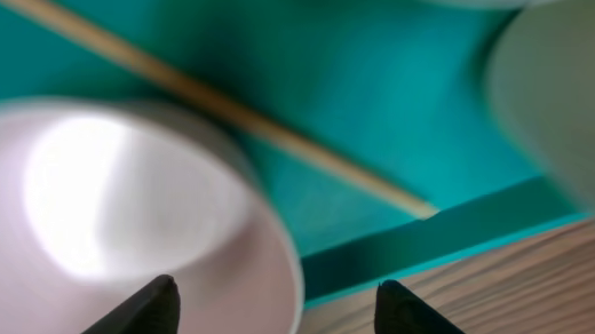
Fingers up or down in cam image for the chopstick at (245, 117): up
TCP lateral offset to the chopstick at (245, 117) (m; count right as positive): -0.012
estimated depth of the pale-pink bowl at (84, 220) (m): 0.150
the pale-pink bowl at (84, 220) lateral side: left
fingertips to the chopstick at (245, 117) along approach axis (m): 0.059
